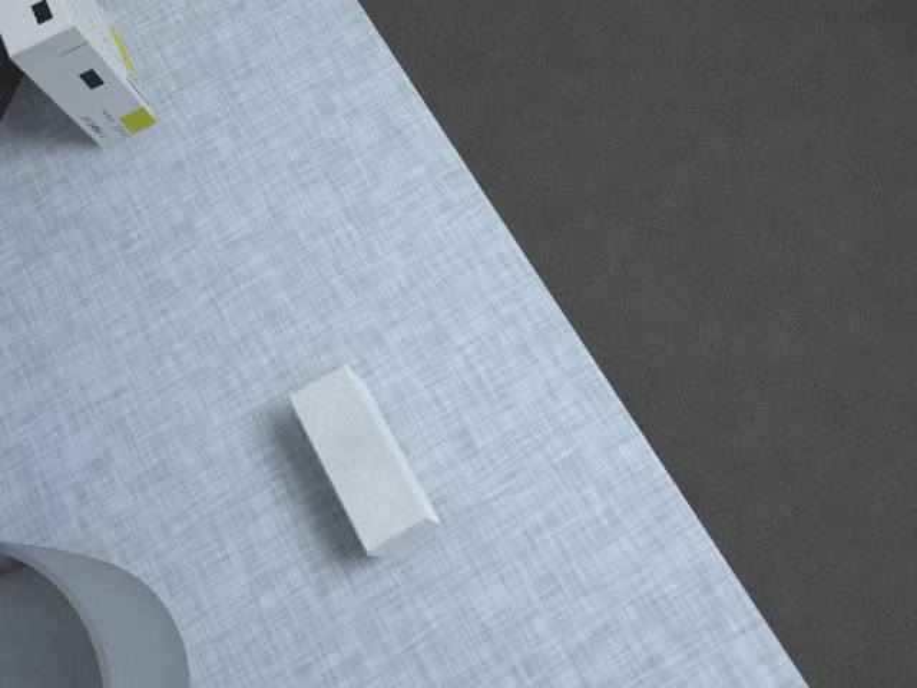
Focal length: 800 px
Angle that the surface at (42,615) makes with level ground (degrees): 0 degrees
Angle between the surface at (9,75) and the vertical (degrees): 0 degrees
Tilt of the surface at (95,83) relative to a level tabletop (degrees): 90 degrees
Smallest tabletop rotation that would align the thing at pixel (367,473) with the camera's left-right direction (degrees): 61 degrees
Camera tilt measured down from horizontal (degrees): 73 degrees
